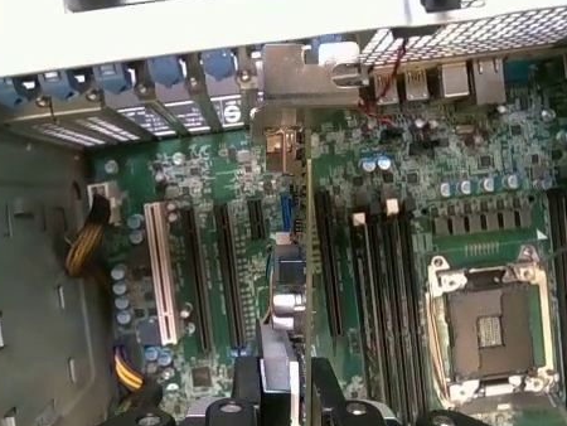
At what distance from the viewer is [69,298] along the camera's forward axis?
0.831 ft

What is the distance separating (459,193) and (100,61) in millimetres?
233

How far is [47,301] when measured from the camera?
0.23 m

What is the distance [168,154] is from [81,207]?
6.1 cm

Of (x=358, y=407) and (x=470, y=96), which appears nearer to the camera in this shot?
(x=358, y=407)

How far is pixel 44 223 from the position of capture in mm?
236

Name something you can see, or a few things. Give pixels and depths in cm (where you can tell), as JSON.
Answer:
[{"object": "gpu", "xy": [304, 242]}, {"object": "CPU socket", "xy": [493, 335], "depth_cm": 31.6}]

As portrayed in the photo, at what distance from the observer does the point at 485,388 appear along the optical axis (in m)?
0.31

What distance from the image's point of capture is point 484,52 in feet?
0.90

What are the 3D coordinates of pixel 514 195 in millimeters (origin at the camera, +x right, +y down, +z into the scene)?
(142, -10, 315)

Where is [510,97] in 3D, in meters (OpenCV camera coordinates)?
(0.138, -0.070, 0.314)

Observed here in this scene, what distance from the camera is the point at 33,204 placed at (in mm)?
225

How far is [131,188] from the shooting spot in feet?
0.99

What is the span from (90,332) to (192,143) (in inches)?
5.01

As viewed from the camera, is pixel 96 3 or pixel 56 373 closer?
pixel 56 373

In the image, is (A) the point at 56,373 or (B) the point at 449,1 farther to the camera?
(A) the point at 56,373

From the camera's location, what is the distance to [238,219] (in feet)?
1.00

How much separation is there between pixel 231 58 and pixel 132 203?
0.15 metres
